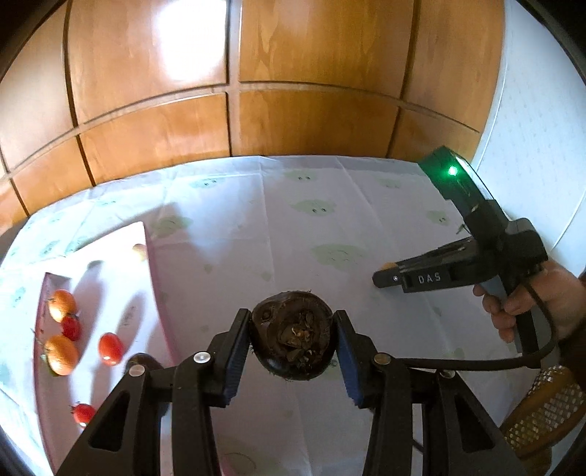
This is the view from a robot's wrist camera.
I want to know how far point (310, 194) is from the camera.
It's about 34.7 centimetres away.
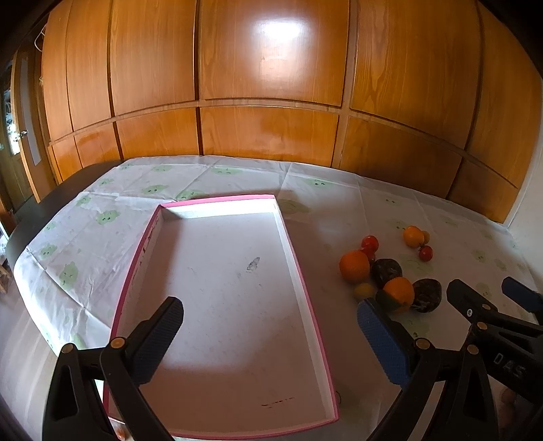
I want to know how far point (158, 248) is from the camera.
It's about 25.7 centimetres away.
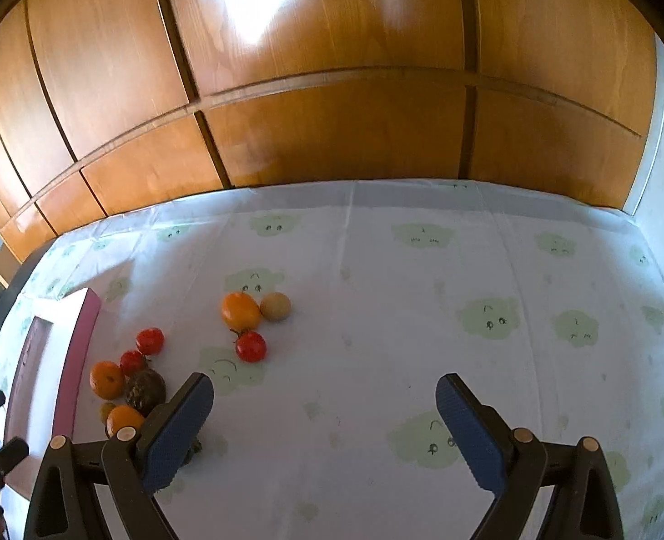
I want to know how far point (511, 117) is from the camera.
It's about 28.2 centimetres away.
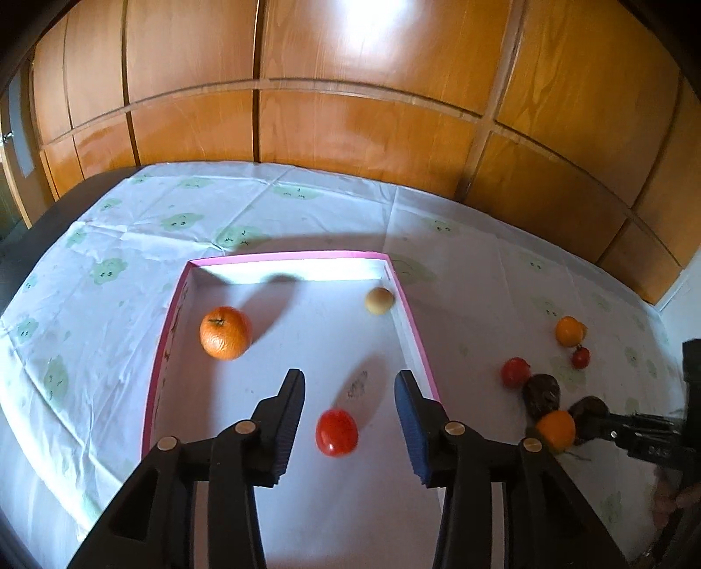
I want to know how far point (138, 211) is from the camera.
It's about 30.2 centimetres away.
